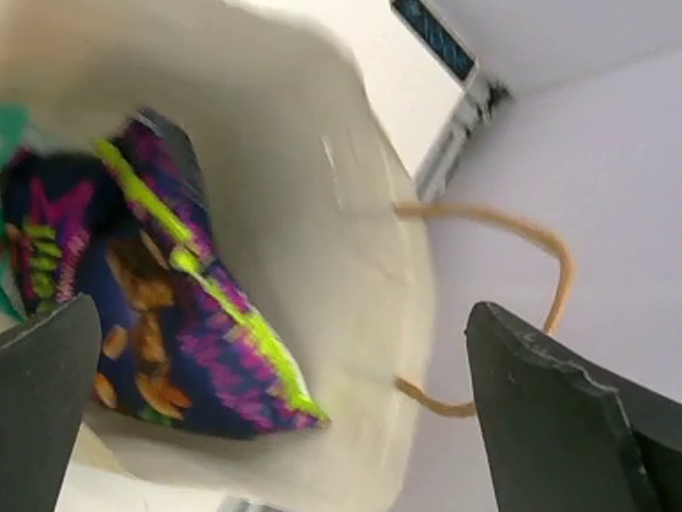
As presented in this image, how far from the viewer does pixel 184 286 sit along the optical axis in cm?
32.3

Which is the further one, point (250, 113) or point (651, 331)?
point (651, 331)

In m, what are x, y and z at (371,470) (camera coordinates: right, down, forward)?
(0.013, 0.089, 0.290)

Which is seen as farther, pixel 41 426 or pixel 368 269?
pixel 368 269

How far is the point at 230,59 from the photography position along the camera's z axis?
29.6 cm

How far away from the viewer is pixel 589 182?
54.4 cm

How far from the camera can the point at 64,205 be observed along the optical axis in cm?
37.8

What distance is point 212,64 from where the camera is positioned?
298 millimetres

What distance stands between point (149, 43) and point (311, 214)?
0.110 meters

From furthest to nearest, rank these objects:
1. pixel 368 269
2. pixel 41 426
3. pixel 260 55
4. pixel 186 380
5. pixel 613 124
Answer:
1. pixel 613 124
2. pixel 186 380
3. pixel 368 269
4. pixel 260 55
5. pixel 41 426

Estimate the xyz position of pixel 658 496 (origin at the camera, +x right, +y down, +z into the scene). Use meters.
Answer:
(0.032, 0.025, 0.072)

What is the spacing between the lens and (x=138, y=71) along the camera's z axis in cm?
30.1

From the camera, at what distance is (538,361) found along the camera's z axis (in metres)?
0.109

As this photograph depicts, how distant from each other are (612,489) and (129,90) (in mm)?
287

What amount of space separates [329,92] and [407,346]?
0.116 m

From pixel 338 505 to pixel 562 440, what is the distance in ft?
0.636

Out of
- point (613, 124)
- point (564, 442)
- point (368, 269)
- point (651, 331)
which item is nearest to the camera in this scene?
point (564, 442)

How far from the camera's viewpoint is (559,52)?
24.93 inches

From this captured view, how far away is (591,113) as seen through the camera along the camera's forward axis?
23.63 inches

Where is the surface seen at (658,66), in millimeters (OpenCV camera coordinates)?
(260, -156, 573)

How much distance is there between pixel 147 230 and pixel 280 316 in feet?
0.278

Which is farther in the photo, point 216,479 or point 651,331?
point 651,331

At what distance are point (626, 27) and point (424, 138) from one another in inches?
7.50
